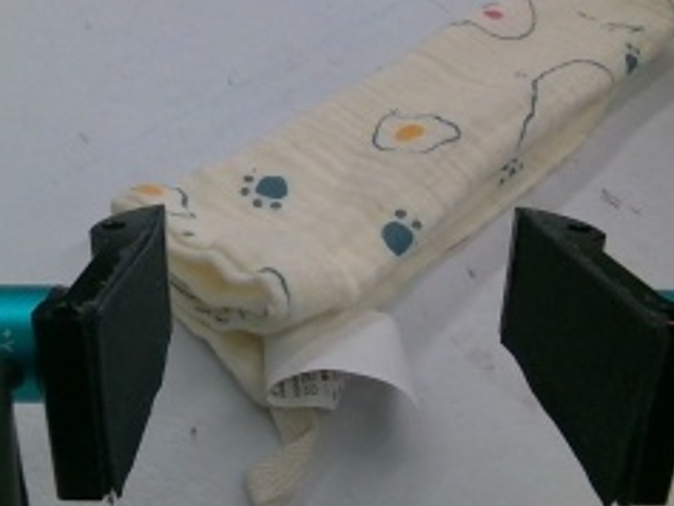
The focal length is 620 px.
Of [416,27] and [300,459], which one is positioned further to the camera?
[416,27]

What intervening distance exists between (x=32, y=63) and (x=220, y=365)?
6.13 inches

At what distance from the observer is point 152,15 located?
10.65 inches

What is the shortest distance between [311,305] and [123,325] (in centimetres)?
8.0

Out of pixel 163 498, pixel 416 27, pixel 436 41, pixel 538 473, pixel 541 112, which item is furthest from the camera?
pixel 416 27

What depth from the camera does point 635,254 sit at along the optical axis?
229 mm

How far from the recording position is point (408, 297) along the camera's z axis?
199 millimetres

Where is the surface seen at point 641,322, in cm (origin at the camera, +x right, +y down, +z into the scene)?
(3.5, 0.8, 7.6)

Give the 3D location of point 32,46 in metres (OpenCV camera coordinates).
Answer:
(-0.128, -0.087, 0.242)

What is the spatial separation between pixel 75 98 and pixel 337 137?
106 millimetres

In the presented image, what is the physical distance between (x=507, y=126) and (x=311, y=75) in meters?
0.090

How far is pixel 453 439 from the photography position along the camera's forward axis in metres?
0.172

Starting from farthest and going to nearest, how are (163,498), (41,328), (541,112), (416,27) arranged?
(416,27) > (541,112) > (163,498) > (41,328)

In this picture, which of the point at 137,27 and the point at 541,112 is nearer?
the point at 541,112

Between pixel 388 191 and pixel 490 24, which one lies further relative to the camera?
pixel 490 24

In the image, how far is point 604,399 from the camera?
0.081m

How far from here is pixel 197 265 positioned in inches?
6.24

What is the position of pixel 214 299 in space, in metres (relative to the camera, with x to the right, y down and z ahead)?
(-0.032, 0.012, 0.159)

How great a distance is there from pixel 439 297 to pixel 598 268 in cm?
11.7

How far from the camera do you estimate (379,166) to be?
7.69 inches

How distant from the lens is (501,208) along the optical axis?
23.0 cm

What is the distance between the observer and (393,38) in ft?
0.956

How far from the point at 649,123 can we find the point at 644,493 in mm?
245
